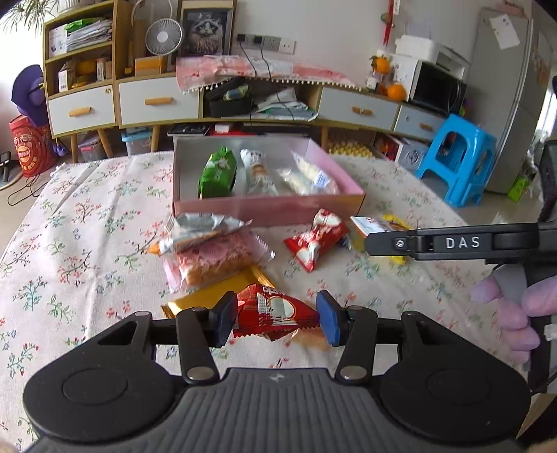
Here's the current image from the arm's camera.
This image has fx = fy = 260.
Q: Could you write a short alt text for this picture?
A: Colorful packets lie on a floral cloth near an open container, with black devices in the foreground and shelves and drawers behind.
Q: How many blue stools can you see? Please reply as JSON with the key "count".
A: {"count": 1}
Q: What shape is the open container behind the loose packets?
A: The open container is rectangular.
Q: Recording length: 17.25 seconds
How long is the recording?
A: The recording is 17.25 seconds long.
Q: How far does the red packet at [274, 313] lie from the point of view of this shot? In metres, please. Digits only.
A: 0.132
